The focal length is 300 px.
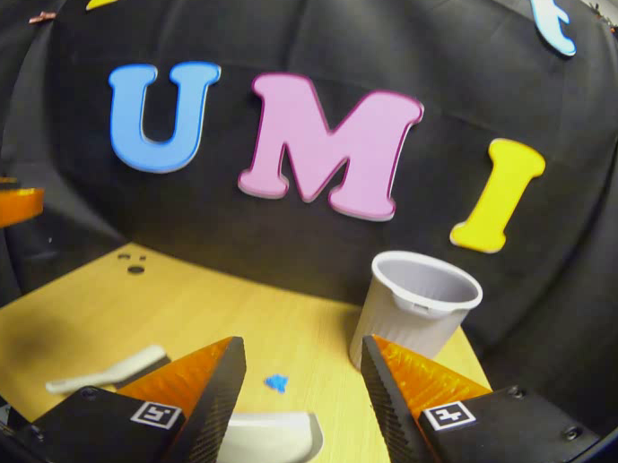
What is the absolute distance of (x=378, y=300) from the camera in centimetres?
47.5

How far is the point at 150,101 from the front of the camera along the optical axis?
0.507m

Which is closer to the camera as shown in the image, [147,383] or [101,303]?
[147,383]

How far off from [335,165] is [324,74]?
8.14 inches

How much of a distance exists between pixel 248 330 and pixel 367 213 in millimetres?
392

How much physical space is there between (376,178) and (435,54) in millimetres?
317

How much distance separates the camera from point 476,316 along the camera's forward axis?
67.2cm

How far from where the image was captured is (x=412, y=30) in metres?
0.390

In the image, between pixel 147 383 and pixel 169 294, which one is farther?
pixel 169 294

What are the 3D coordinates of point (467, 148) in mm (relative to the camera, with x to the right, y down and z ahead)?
(317, -183, 485)

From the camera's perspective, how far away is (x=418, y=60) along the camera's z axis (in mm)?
421

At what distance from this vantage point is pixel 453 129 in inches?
18.64

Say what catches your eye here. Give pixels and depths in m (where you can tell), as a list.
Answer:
- bench (134, 317): 0.538 m
- dustpan (271, 441)

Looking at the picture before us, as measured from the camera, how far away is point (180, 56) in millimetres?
476

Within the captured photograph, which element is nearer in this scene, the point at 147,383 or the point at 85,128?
the point at 147,383

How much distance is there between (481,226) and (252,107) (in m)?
0.569

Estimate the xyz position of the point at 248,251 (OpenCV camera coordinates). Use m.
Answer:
(-0.152, 0.057, 0.704)

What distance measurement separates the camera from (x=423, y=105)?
462 mm
